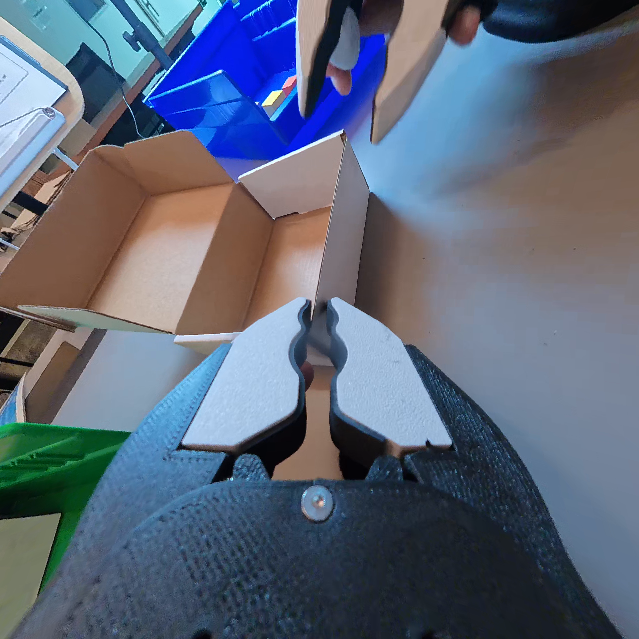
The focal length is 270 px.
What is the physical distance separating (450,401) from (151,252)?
0.822ft

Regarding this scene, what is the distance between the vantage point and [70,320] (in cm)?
19.2

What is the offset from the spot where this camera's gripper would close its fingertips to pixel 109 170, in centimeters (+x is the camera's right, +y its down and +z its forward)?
(-19.1, -12.7, 10.0)

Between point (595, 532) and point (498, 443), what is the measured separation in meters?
0.077

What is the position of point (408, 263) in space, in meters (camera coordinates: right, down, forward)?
(0.060, -0.037, 0.179)

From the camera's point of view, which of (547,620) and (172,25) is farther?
(172,25)

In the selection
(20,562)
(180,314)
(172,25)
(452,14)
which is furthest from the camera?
(172,25)

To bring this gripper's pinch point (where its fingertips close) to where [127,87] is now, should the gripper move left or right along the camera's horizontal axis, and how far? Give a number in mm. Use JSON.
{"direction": "left", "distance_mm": 1154}

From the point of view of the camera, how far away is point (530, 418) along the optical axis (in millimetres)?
116

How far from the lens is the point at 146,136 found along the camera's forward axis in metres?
1.903

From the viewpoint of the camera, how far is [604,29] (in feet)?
0.588

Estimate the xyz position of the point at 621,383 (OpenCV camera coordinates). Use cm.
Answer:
(12.0, 2.6, 10.7)

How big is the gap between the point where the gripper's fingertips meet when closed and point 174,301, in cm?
11.7

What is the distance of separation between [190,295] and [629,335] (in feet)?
0.777

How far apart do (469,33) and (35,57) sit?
52.4 cm

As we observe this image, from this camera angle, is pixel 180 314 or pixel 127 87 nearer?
pixel 180 314

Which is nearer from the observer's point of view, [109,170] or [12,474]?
[12,474]

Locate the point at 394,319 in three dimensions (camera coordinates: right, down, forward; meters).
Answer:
(0.047, 0.000, 0.167)

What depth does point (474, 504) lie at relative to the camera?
0.053 metres

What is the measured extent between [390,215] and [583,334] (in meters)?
0.138

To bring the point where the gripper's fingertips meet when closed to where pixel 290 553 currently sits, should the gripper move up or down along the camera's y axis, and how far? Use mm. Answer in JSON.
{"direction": "down", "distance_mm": 47}

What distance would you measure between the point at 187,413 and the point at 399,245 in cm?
16.8

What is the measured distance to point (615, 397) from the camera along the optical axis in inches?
4.17

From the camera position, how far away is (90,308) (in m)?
0.227

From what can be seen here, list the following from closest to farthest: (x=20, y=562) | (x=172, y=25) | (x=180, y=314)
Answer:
(x=180, y=314), (x=20, y=562), (x=172, y=25)

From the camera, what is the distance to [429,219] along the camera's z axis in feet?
0.608

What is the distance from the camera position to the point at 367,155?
0.816ft
